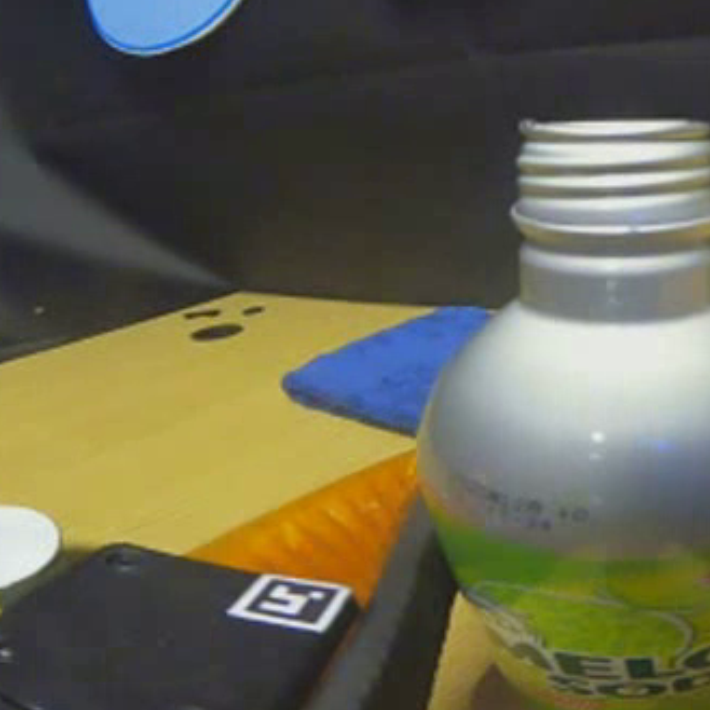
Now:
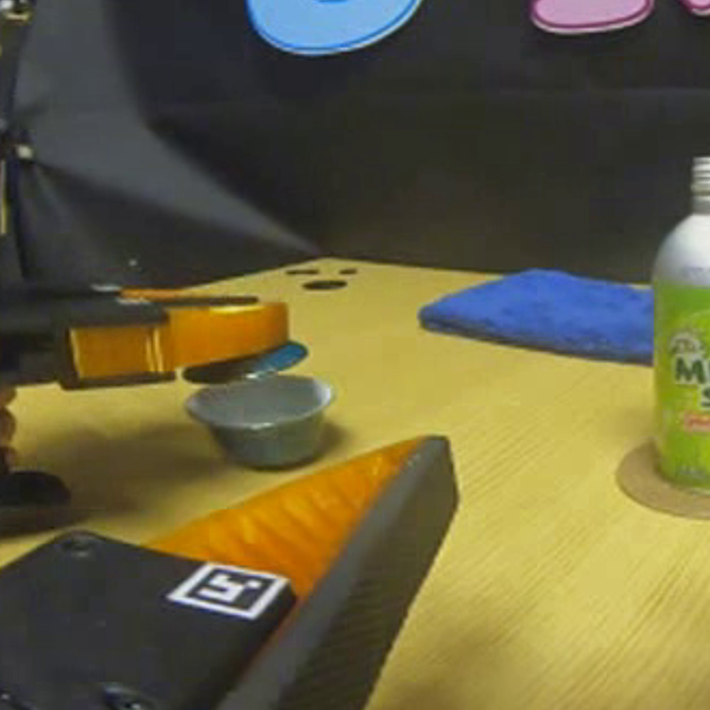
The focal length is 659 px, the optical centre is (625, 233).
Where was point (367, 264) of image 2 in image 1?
[279, 299]
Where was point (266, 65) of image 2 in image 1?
[123, 72]
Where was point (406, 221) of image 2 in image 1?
[295, 251]
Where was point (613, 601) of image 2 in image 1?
out of view
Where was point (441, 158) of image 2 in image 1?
[314, 171]
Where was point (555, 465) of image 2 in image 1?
hidden
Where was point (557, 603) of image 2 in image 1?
out of view
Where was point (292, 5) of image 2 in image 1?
out of view
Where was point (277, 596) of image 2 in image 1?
on the gripper
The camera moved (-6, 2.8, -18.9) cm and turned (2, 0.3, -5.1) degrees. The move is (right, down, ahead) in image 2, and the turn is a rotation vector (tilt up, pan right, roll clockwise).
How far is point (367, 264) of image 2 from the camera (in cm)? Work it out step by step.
In image 1: (279, 299)
Lens distortion: too large to triangulate
Estimated depth ≈ 82.1 cm
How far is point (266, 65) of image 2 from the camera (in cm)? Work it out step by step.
In image 1: (123, 72)
Lens distortion: too large to triangulate
Estimated depth ≈ 69.7 cm
